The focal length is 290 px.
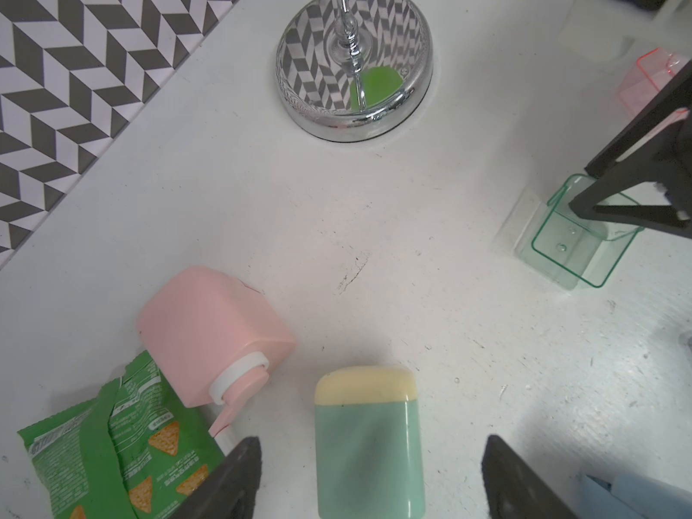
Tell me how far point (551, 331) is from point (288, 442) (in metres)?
0.210

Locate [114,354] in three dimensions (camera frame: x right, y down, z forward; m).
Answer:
(-0.208, 0.081, 0.259)

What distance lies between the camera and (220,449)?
0.639 feet

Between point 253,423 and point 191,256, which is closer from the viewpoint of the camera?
point 253,423

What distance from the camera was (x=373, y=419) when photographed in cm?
14.1

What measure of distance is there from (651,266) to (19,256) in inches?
22.61

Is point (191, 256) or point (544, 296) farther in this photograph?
point (191, 256)

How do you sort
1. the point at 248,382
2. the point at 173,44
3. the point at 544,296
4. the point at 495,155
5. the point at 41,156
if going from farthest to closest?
1. the point at 173,44
2. the point at 41,156
3. the point at 495,155
4. the point at 544,296
5. the point at 248,382

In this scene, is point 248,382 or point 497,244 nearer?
point 248,382

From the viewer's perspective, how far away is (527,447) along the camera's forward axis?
0.194 meters

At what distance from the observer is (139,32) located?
296 mm

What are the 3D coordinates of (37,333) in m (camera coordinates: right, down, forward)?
(-0.297, 0.067, 0.278)

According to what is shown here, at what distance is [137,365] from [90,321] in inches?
3.99

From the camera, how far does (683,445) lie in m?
0.181

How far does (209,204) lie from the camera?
28.4 centimetres

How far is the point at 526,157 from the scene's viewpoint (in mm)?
245

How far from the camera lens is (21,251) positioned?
0.308m

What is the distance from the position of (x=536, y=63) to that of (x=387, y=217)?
0.188 meters

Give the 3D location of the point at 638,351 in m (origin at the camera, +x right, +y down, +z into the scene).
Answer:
(0.204, 0.060, 0.198)

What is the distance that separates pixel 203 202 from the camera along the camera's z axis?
0.285 meters

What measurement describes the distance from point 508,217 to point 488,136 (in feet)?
0.234

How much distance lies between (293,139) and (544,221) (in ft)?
0.752

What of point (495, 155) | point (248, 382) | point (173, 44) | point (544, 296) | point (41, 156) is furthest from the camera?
point (173, 44)
